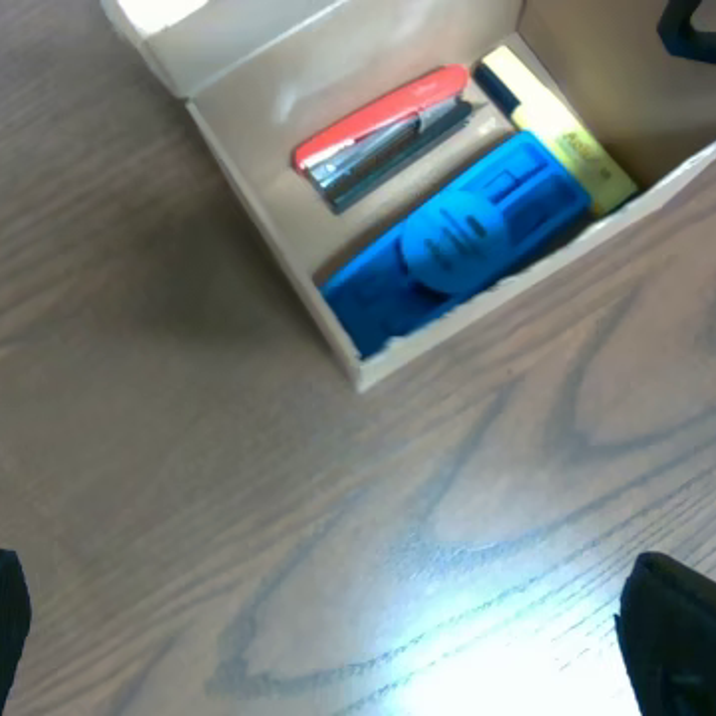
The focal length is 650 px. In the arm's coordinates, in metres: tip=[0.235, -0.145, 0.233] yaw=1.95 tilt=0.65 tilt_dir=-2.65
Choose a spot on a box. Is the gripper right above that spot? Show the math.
Box: at (637, 100)
Going straight down, the gripper lands at: (352, 512)
Gap right in the image ~ 0.135 m
Gap up in the image ~ 0.192 m
Image right, in the arm's axes = (cos(yaw), sin(yaw)) = (cos(1.95), sin(1.95)) = (-0.370, 0.929)
Image up, in the arm's axes = (-sin(yaw), cos(yaw)) = (-0.929, -0.370)
Move = gap right * image right + gap up * image up = 0.135 * (-0.370, 0.929) + 0.192 * (-0.929, -0.370) = (-0.228, 0.054) m
Target = tip + move = (0.235, -0.145) + (-0.228, 0.054) = (0.007, -0.091) m
Distance to move = sqrt((-0.228)**2 + 0.054**2) = 0.234 m
Lined up (within 0.02 m)? 0.234 >= 0.02, so no
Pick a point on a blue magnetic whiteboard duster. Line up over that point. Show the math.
Blue magnetic whiteboard duster: at (514, 199)
Going straight down, the gripper lands at: (352, 512)
Gap right in the image ~ 0.083 m
Gap up in the image ~ 0.156 m
Image right, in the arm's axes = (cos(yaw), sin(yaw)) = (cos(1.95), sin(1.95)) = (-0.370, 0.929)
Image up, in the arm's axes = (-sin(yaw), cos(yaw)) = (-0.929, -0.370)
Move = gap right * image right + gap up * image up = 0.083 * (-0.370, 0.929) + 0.156 * (-0.929, -0.370) = (-0.176, 0.019) m
Target = tip + move = (0.235, -0.145) + (-0.176, 0.019) = (0.059, -0.126) m
Distance to move = sqrt((-0.176)**2 + 0.019**2) = 0.177 m
Lined up before the move (within 0.02 m)? 0.177 >= 0.02, so no
